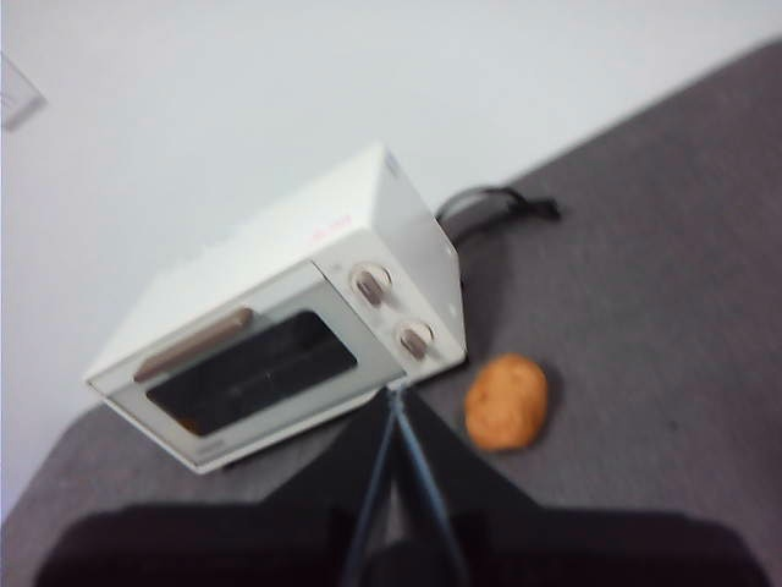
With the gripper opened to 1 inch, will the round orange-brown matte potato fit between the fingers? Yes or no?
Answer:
no
